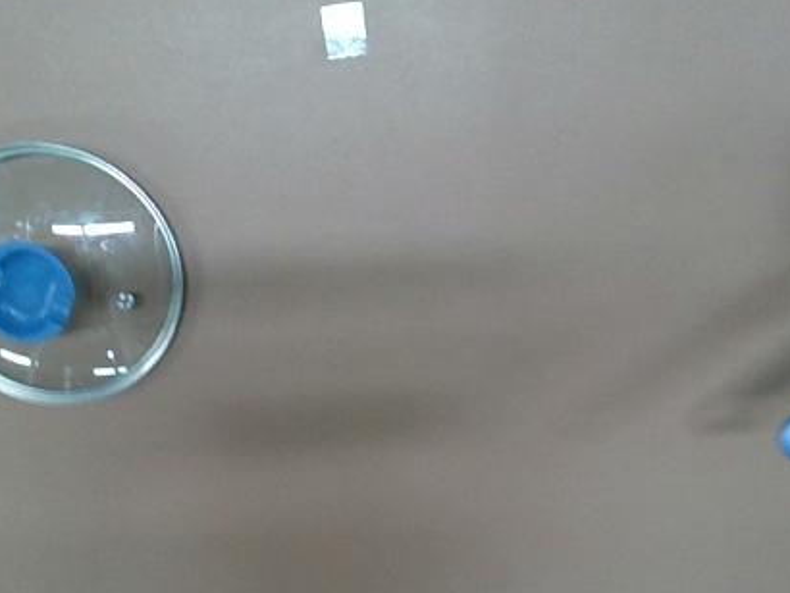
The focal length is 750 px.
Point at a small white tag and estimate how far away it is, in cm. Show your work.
Position in the image: (345, 27)
Opposite edges: (340, 4), (348, 58)
Apparent span = √((348 − 340)² + (58 − 4)²) = 55 px
Real span ≈ 3.1 cm
Distance = focal length × real span ÷ apparent span = 750 × 3.1 ÷ 55 = 42.3 cm
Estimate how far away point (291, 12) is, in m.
0.45
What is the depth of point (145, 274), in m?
0.49
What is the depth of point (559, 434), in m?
0.54
